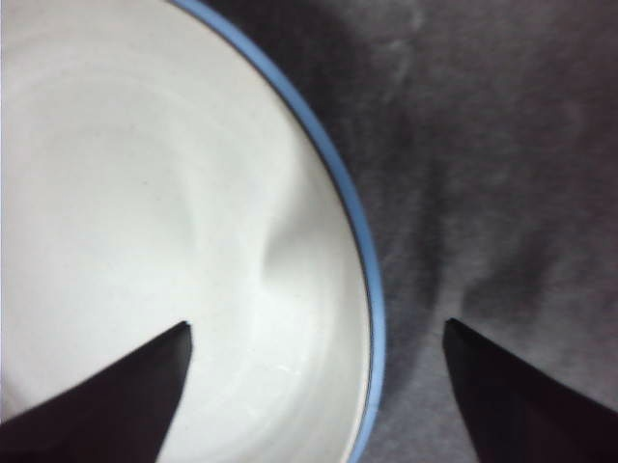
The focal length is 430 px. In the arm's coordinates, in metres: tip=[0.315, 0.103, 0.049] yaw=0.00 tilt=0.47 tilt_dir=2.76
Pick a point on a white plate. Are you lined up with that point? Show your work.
White plate: pixel (145, 174)
Where the gripper would land: (336, 318)
Offset right in the image ≈ -0.075 m
Offset up in the image ≈ 0.041 m
Image right, in the arm's axes = (cos(yaw), sin(yaw)) = (cos(0.00), sin(0.00)) = (1.000, 0.000)
Image up, in the arm's axes = (-sin(yaw), cos(yaw)) = (0.000, 1.000)
Move = offset right × image right + offset up × image up = -0.075 × (1.000, 0.000) + 0.041 × (0.000, 1.000) = (-0.075, 0.041) m
Goal = tip + move = (0.315, 0.103) + (-0.075, 0.041) = (0.240, 0.144) m
Length of the move = √((-0.075)² + 0.041²) = 0.085 m
Lined up (within 0.02 m)? 0.085 ≥ 0.02, so no
